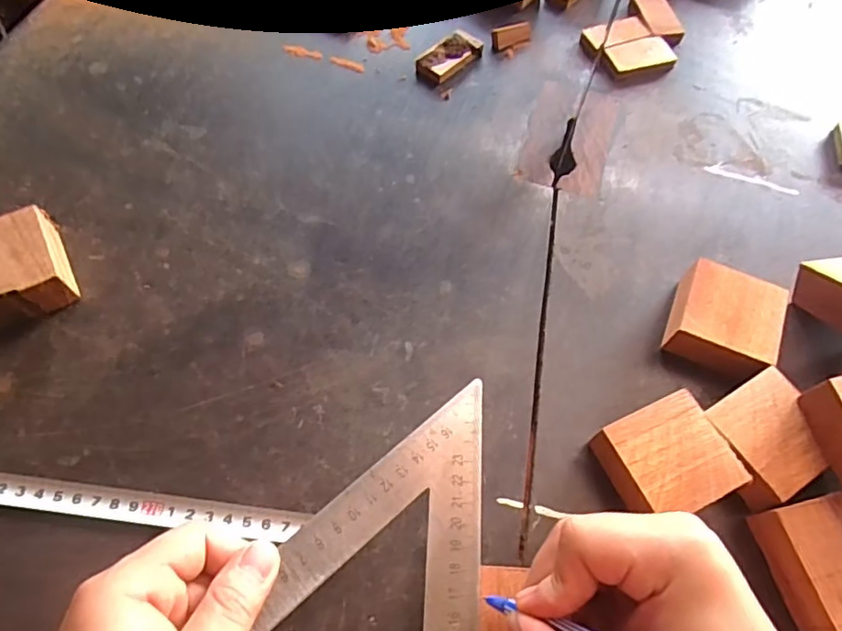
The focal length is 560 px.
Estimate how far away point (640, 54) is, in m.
0.456
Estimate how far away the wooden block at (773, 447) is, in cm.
30.6
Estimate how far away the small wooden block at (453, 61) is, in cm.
45.4
